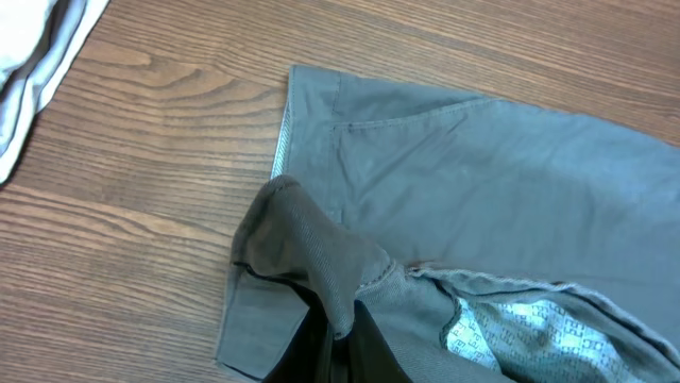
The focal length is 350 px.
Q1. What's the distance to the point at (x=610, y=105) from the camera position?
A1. 13.0 inches.

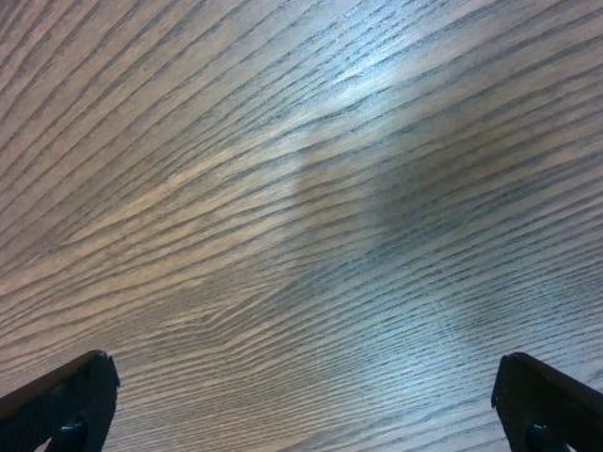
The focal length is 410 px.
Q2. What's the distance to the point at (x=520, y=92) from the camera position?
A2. 6.1 inches.

